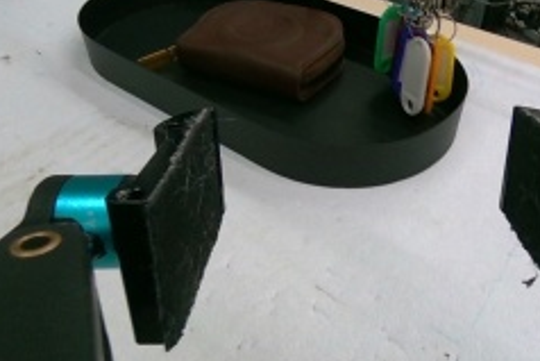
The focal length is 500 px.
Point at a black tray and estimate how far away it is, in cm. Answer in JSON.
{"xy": [325, 126], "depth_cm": 31.1}
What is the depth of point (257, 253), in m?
0.234
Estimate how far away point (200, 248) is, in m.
0.094
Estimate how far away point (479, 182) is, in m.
0.278
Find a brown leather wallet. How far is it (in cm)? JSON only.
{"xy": [262, 44], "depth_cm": 33.2}
